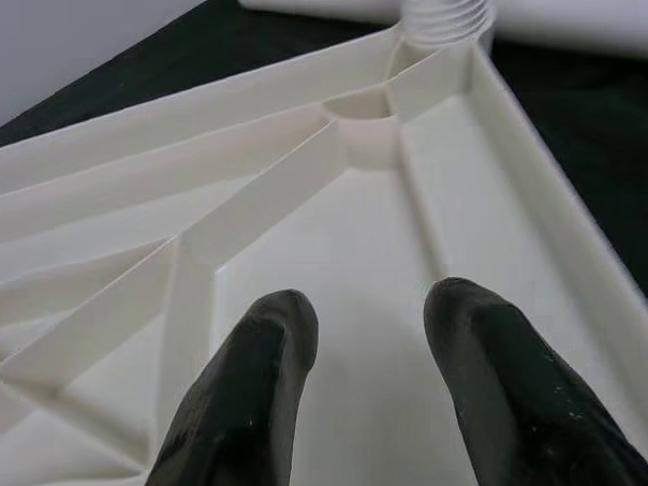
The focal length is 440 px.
> What distance separates point (518, 393) from the camera (cm)? Number only.
6.0
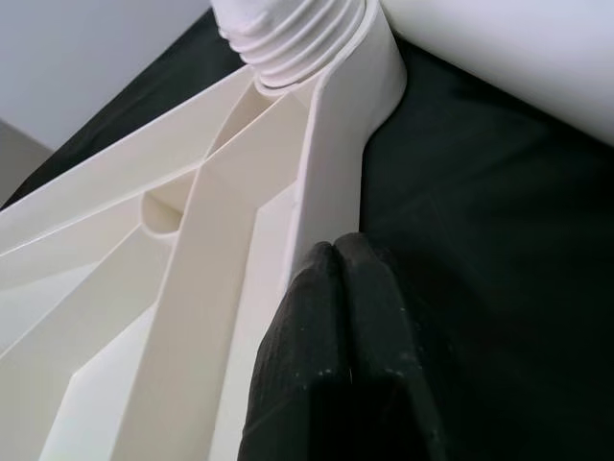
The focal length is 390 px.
> What distance separates point (354, 158) from the camera (cm)? Number only.
14.1
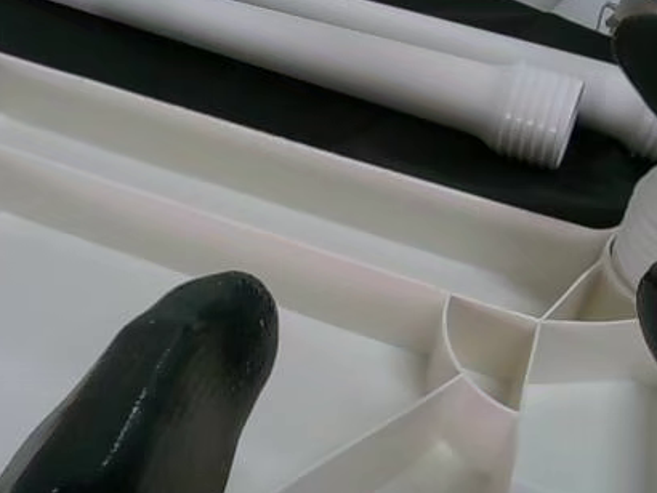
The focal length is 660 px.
> What distance separates point (648, 479) from the camera (cm)? Number only.
19.1
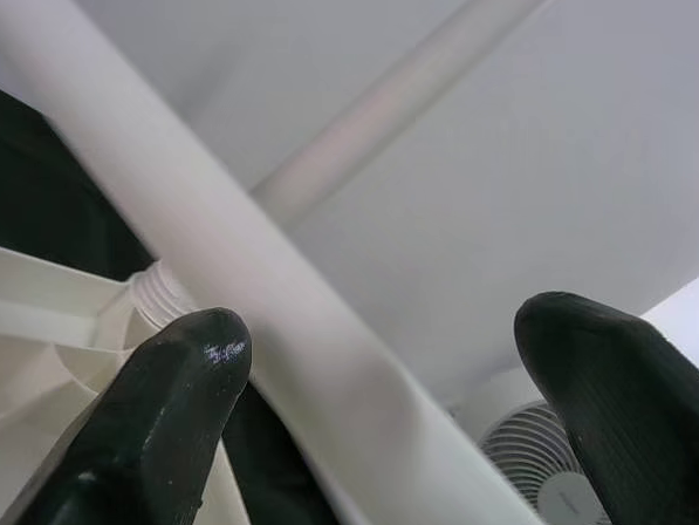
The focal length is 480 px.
> What distance separates point (663, 380) from the camera (cm)? Number only.
6.4
